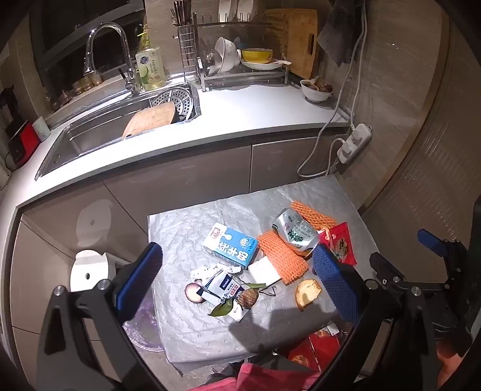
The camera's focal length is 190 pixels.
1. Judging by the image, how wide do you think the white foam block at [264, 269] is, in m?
About 0.050 m across.
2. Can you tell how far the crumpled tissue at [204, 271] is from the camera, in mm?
That's 369 mm.
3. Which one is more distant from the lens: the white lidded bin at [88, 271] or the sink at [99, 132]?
That's the sink.
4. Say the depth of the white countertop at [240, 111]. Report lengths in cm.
It's roughly 50.5 cm from the lens.
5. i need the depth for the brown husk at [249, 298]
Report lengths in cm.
That's 32.7 cm.
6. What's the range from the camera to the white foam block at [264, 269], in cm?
That's 36.7 cm.
